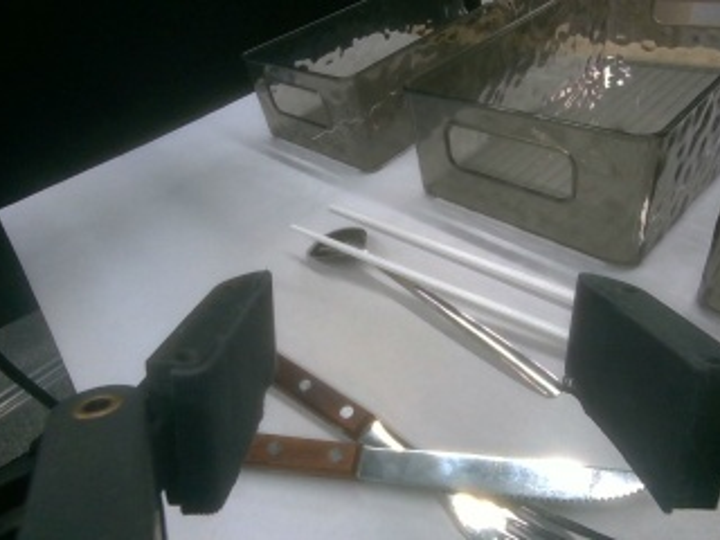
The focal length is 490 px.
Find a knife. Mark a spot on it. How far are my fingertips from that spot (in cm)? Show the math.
Where the fingertips would meet: pixel (416, 299), depth ~ 11.2 cm
Knife: pixel (421, 469), depth ~ 18.8 cm
Ahead = object depth - fingertip depth = 18.8 - 11.2 = 7.6 cm
Right of the fingertips ~ 0.8 cm
Down from the fingertips ~ 7.0 cm
Straight-line distance = sqrt(ahead**2 + right**2 + down**2) = sqrt(7.6**2 + 0.8**2 + 7.0**2) = 10.4 cm
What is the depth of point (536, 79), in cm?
38.9
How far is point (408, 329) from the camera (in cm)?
25.3
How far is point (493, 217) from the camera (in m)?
0.303
